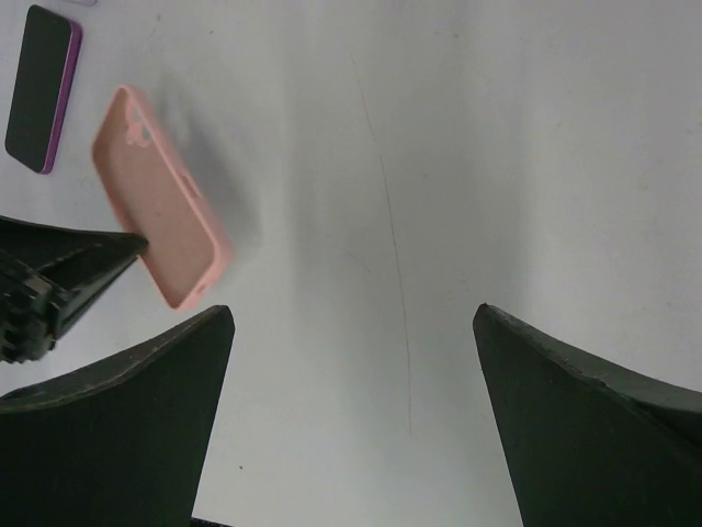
Measured from the camera, the surface at (514, 324) is 12.0 centimeters away.
Measured from the camera, the surface at (248, 351) is 33.9 centimeters away.
Measured from the camera, the surface at (302, 130) is 30.6 centimeters away.
